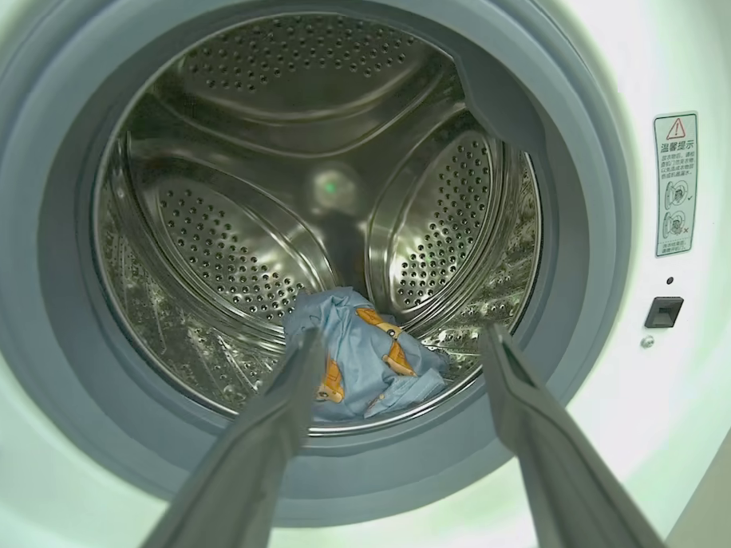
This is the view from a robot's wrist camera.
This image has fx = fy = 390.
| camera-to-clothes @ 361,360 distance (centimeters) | 35 |
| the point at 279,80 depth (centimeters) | 42 |
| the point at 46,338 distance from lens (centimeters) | 19 |
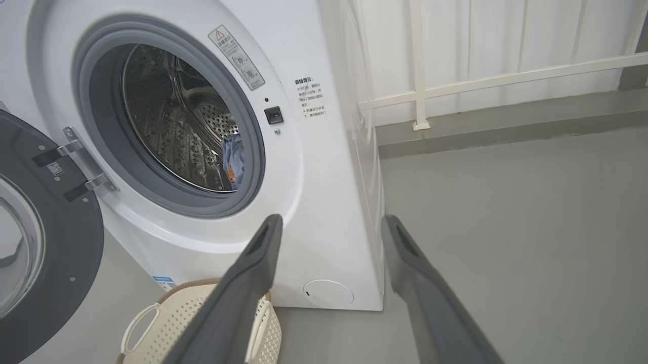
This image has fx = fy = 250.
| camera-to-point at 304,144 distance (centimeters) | 32 |
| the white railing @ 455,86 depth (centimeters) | 99 |
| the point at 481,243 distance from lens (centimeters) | 60 |
